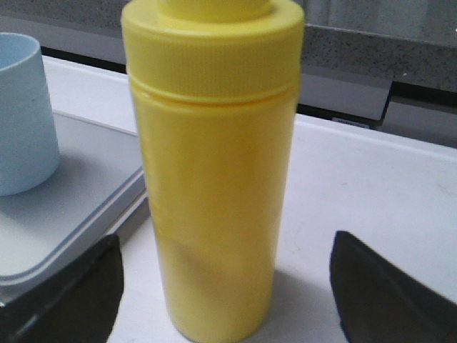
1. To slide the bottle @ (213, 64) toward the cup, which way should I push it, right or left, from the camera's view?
left
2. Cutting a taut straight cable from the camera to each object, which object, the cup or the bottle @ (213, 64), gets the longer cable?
the cup
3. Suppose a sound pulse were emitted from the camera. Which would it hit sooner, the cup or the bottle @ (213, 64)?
the bottle
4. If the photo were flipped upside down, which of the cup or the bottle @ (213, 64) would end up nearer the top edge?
the cup
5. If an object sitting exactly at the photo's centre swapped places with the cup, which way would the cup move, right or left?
right
